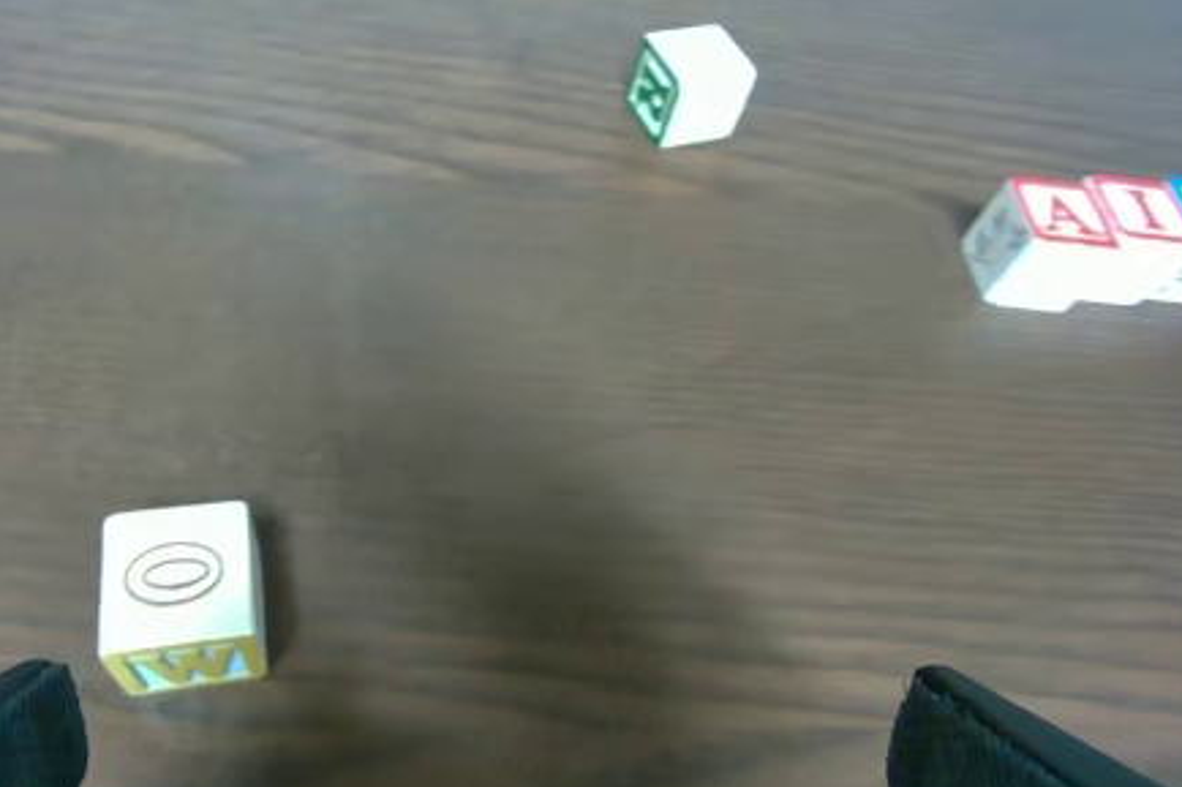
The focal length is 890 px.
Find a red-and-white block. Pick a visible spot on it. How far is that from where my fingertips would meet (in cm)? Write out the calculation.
Where the fingertips would meet: at (471, 712), depth ≈ 9.5 cm
Red-and-white block: at (1047, 257), depth ≈ 27.7 cm
Ahead = object depth - fingertip depth = 27.7 - 9.5 = 18.2 cm
Right of the fingertips ≈ 18.0 cm
Down from the fingertips ≈ -7.9 cm
Total distance = √(ahead² + right² + down²) = √(18.2² + 18.0² + (-7.9)²) = 26.8 cm
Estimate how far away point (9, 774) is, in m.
0.082
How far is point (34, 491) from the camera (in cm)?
21.7
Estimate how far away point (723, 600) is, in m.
0.224
